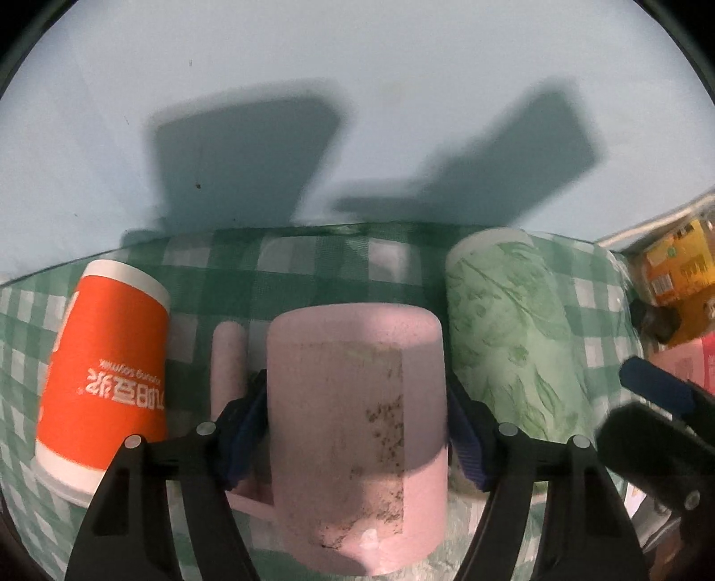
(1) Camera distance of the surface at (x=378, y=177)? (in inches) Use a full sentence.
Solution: The distance between the lens and the surface at (x=378, y=177) is 5.4 inches.
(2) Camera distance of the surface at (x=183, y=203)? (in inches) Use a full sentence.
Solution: The distance between the lens and the surface at (x=183, y=203) is 5.0 inches.
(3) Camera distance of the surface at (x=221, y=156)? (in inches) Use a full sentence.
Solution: The distance between the lens and the surface at (x=221, y=156) is 4.1 inches.
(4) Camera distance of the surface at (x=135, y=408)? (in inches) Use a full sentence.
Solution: The distance between the lens and the surface at (x=135, y=408) is 3.2 inches.
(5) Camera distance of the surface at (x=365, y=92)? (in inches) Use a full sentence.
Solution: The distance between the lens and the surface at (x=365, y=92) is 3.3 inches.
